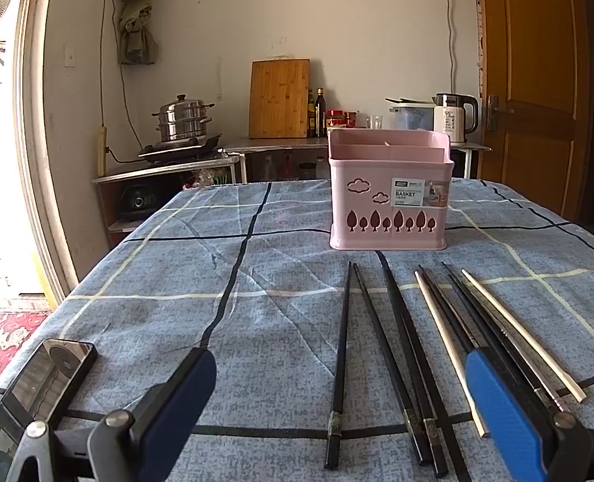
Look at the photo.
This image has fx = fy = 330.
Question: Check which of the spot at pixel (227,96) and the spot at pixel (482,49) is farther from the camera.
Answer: the spot at pixel (227,96)

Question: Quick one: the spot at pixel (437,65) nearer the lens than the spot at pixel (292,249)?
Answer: no

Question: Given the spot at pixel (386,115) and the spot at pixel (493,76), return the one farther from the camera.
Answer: the spot at pixel (386,115)

